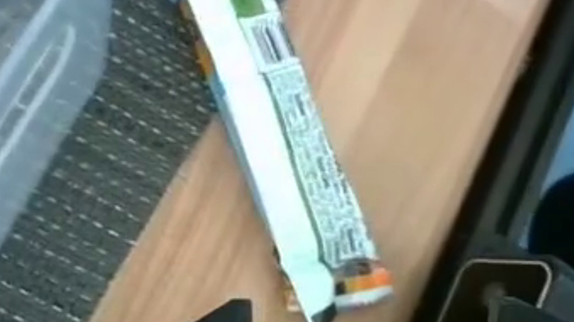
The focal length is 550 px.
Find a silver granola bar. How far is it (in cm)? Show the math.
Position in the image: (273, 119)
Edges: (234, 144), (318, 113)
Span in the image = √((318 − 234)² + (144 − 113)²) = 90 px
Real span ≈ 3.1 cm
Depth = focal length × real span / span in the image = 550 × 3.1 / 90 = 18.9 cm
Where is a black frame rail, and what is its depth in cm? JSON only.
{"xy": [502, 170], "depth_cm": 22.5}
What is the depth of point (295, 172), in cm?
18.6
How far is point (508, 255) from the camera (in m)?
0.182
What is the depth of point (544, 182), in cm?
23.3
